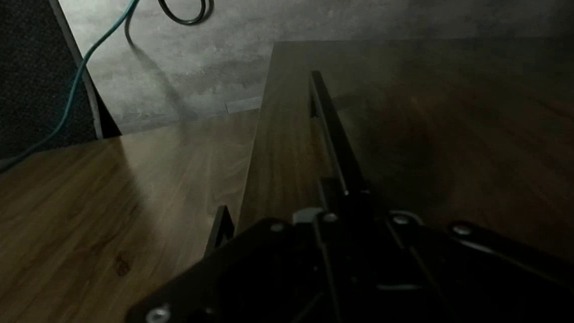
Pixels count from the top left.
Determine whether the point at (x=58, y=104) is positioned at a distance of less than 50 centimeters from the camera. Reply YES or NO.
NO
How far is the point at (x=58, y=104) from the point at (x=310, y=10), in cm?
65.5 centimeters
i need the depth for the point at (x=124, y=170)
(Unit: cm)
64.5 centimeters
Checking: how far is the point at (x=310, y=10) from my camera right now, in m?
0.821 meters
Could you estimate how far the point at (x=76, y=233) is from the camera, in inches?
18.6 inches
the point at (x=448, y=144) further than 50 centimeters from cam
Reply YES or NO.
NO
